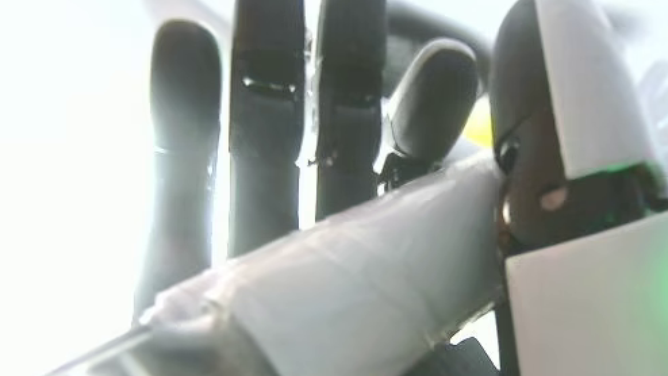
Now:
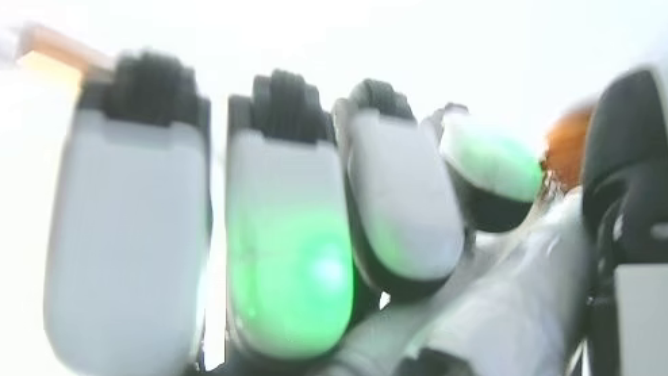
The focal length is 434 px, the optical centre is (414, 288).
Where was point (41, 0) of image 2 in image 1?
out of view
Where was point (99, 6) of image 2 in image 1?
out of view
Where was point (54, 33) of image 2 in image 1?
out of view
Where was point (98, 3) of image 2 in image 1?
out of view
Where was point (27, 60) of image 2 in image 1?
out of view
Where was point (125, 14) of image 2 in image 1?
out of view
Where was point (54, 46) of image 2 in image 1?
out of view
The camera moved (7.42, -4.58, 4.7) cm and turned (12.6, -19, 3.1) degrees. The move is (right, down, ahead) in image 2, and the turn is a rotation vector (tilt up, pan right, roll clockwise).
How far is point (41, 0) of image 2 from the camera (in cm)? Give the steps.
Same point in image 1: out of view, so can't triangulate
Depth: about 17.2 cm
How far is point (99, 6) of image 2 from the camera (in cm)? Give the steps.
Same point in image 1: out of view, so can't triangulate
Depth: about 17.3 cm
